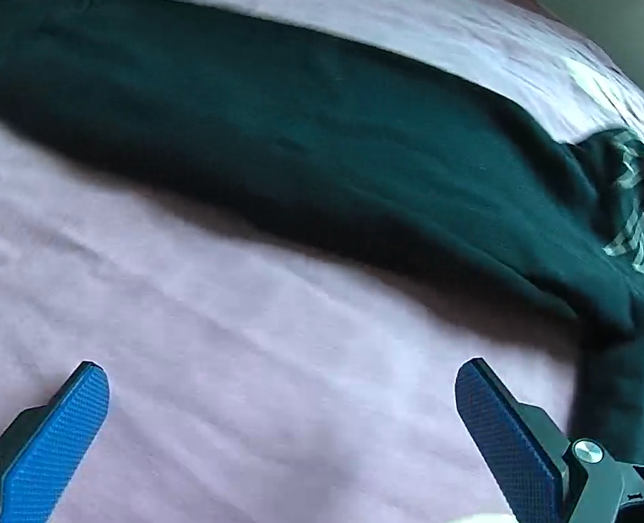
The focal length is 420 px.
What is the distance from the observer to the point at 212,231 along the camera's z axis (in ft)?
0.527

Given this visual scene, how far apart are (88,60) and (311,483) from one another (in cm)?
21.4

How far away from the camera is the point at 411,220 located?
0.551 feet

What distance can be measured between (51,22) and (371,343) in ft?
0.801

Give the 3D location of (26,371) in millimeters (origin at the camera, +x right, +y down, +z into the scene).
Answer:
(-93, 36, 107)

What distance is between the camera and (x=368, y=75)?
0.246 metres

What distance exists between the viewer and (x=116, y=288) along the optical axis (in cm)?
13.5

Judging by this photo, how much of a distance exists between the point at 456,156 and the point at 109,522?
0.236 metres

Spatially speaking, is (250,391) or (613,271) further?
(613,271)

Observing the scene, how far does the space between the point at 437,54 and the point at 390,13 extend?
67 millimetres

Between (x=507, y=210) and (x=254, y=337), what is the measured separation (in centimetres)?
14.4

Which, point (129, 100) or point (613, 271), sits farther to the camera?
point (613, 271)

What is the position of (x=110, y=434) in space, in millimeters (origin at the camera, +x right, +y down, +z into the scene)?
(-63, 53, 108)

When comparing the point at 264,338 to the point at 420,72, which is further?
the point at 420,72

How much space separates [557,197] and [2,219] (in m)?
0.314

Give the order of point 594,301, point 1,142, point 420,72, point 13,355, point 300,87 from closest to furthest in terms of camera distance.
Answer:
point 13,355 → point 1,142 → point 594,301 → point 300,87 → point 420,72

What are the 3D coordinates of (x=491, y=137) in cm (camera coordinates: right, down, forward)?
(11.3, -8.1, 25.4)

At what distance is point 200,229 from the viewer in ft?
0.523

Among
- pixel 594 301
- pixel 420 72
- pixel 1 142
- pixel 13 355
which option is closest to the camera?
pixel 13 355

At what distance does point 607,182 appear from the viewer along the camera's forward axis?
0.264 meters

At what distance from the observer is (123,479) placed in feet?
0.333

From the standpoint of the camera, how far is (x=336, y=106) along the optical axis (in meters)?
0.220

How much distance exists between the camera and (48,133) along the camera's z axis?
0.504 feet
